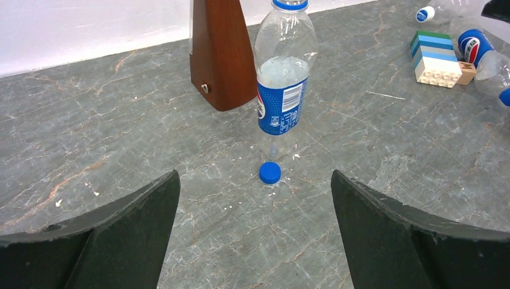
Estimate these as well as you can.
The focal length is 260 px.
To reach the bottle @ 285,48 in this image, which way should the blue cap @ 270,173 go vertically?
up
Is the end effector positioned to the right of the bottle @ 285,48? Return a boolean.
false
Okay, so there's the bottle @ 285,48. Is the blue cap @ 270,173 closer to the camera than that, or farther?
farther
Moving forward 2in, would the gripper's fingertips stop short of the blue label @ 280,100? Return a boolean.
true
If we want the gripper farther from the blue label @ 280,100, do we nudge it right or left?
left
Would translating the gripper in the image's +x direction increase its horizontal distance from the blue cap @ 270,173? Return a boolean.
false
To get to the bottle @ 285,48, what vertical direction in the photo does the blue label @ 280,100 need to move in?
up
